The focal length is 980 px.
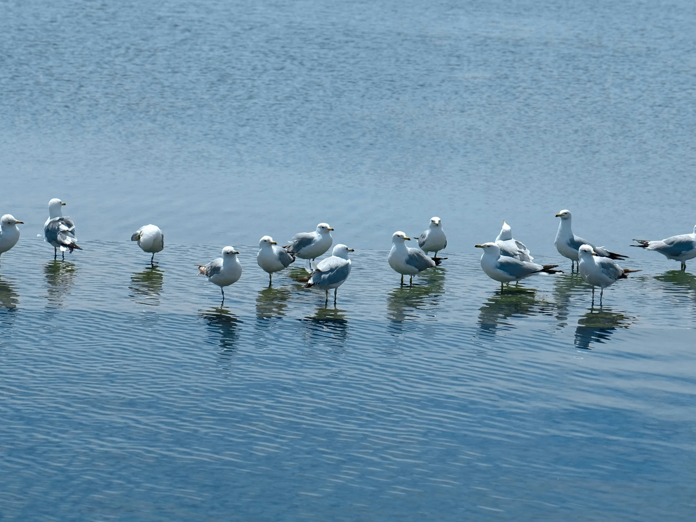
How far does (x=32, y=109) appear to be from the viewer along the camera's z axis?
3554 centimetres

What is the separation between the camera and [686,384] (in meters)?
13.6

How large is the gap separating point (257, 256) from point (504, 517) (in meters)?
10.9

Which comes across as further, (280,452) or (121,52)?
(121,52)

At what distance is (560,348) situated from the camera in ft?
49.1

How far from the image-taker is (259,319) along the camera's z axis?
16019 mm

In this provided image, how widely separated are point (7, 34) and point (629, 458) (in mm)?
40977

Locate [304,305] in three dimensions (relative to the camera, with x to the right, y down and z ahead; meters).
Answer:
(-0.75, 0.78, 17.11)

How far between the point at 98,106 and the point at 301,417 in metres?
27.0

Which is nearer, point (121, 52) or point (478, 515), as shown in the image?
point (478, 515)

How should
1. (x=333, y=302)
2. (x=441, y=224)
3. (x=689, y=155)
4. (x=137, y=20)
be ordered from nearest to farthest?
(x=333, y=302) → (x=441, y=224) → (x=689, y=155) → (x=137, y=20)

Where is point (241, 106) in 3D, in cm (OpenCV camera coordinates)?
(-390, -564, 3586)

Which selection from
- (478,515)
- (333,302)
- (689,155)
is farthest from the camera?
(689,155)

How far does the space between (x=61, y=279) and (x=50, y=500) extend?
29.7ft

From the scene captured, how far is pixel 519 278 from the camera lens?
723 inches

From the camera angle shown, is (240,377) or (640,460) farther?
(240,377)

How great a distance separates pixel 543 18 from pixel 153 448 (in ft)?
145

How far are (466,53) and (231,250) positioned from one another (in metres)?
29.2

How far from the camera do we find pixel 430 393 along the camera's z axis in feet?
42.2

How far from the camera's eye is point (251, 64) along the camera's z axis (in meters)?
41.2

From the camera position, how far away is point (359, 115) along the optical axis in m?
35.1

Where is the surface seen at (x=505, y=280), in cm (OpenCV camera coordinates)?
(294, 36, 1846)

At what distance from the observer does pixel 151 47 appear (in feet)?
144
